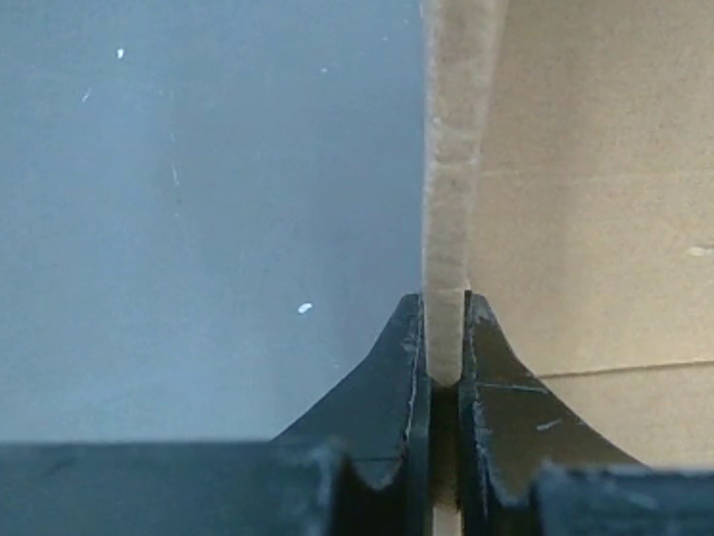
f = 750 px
Which object, pixel (576, 185) or pixel (158, 202), has more distance to the camera? pixel (158, 202)
Find the depth of pixel (645, 283). (Unit: mm) 182
How far back is pixel (37, 402) relative to pixel (546, 62), as seen by the camera, in mm? 83
Where along the depth axis is pixel (285, 291), counting from the camera, in mm? 228
Give me the depth of pixel (665, 317). (Unit: mm) 191
Determine the distance from pixel (37, 402) to pixel (546, 62). (Unit: mm) 171
Find the real distance, not the image one, between pixel (285, 291) and pixel (158, 202). (Unit: mm) 49
